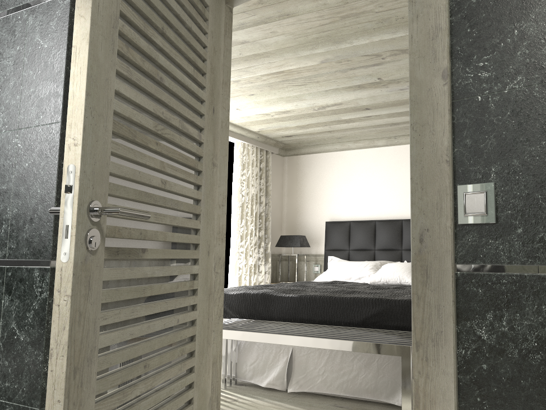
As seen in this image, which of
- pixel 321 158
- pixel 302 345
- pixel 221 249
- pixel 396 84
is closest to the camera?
pixel 221 249

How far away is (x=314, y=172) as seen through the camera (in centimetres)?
755

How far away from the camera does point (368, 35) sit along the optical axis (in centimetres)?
368

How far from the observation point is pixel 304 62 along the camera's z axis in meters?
4.29

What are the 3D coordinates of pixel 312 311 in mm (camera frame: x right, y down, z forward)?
(329, 880, 4061)

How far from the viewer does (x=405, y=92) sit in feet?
16.1

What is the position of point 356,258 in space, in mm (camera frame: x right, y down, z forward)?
(1182, 750, 6838)

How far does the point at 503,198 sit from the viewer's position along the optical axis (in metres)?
1.45

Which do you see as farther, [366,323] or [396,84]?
[396,84]

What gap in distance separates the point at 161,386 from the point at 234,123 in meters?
4.76

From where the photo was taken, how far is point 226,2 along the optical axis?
2617 millimetres

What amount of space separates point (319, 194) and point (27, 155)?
18.2ft

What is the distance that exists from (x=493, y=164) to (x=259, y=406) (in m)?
2.85

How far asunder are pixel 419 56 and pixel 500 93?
0.34 m

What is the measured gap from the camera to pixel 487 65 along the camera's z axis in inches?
59.8

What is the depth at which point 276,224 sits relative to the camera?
7.65m

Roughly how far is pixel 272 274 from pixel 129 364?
583 cm

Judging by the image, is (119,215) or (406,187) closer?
(119,215)

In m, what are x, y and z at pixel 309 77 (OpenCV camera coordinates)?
(0.35, -1.21, 4.64)

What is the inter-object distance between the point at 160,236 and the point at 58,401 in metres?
0.66

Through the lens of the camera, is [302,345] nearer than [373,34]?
Yes

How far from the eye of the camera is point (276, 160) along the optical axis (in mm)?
7739

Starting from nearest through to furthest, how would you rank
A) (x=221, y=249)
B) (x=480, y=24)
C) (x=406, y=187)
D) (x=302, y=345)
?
(x=480, y=24) → (x=221, y=249) → (x=302, y=345) → (x=406, y=187)
